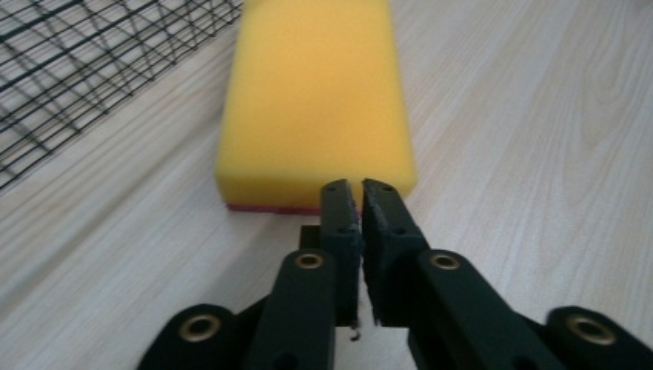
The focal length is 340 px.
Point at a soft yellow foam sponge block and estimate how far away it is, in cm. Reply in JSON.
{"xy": [316, 125], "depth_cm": 12.8}
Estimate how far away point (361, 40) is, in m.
0.151
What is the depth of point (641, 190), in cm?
17.0
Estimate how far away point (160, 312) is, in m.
0.117
